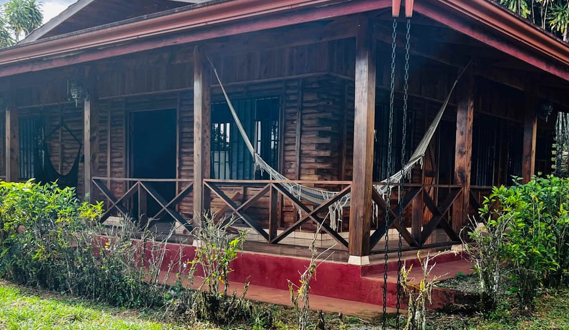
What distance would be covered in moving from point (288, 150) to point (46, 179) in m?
4.36

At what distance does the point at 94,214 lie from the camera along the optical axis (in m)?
5.28

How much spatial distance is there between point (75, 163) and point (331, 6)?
605cm

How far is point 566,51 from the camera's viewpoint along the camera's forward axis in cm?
596

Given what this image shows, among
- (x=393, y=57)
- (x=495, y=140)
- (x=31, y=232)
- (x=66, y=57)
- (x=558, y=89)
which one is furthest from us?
(x=495, y=140)

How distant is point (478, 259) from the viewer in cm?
436

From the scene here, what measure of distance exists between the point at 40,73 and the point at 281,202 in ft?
12.9

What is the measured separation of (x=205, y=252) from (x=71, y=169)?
525 centimetres

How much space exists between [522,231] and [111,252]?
3.56m

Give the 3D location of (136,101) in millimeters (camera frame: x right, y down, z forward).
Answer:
(-2483, -1068, 8954)

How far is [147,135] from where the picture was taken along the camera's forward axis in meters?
9.35

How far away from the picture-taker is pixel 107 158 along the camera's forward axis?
30.6ft

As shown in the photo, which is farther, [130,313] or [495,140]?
[495,140]

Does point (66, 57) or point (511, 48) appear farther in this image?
point (66, 57)

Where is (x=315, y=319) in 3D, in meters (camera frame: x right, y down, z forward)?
(0.24, 1.18, 4.08)

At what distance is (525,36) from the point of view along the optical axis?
206 inches

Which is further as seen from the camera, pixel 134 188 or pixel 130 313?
pixel 134 188

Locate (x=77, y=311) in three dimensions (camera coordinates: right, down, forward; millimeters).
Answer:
(-1600, 1126, 4143)

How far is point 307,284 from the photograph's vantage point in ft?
11.9

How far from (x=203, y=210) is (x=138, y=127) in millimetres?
4031

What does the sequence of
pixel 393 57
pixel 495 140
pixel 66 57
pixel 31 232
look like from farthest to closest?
1. pixel 495 140
2. pixel 66 57
3. pixel 31 232
4. pixel 393 57

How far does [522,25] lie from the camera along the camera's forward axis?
506 cm

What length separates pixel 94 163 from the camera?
23.6ft
